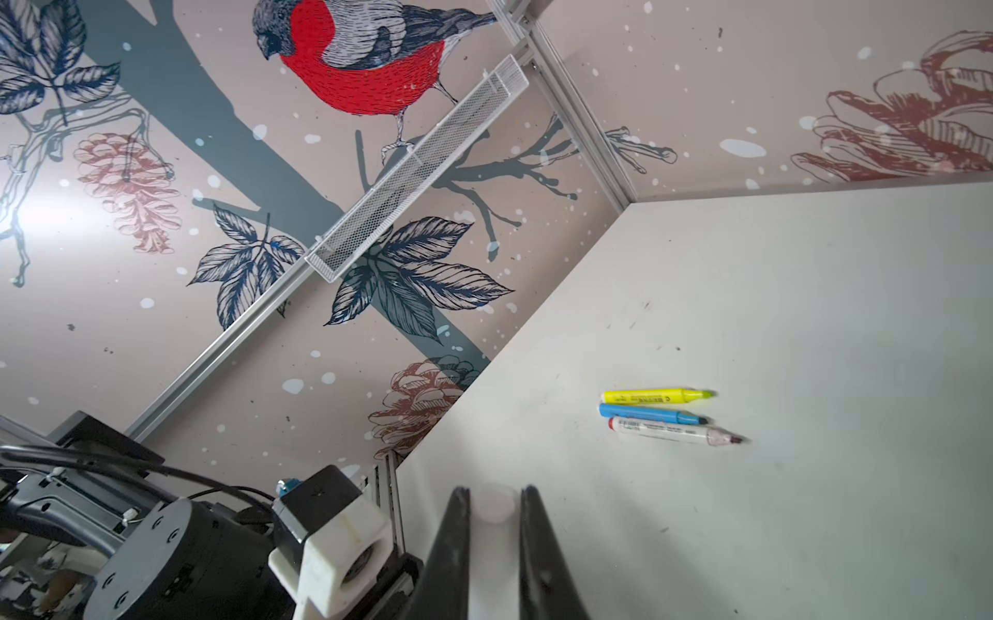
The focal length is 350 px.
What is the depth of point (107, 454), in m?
0.33
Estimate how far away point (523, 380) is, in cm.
59.3
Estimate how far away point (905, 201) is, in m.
0.35
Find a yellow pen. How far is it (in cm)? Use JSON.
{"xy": [626, 397], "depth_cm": 41.3}
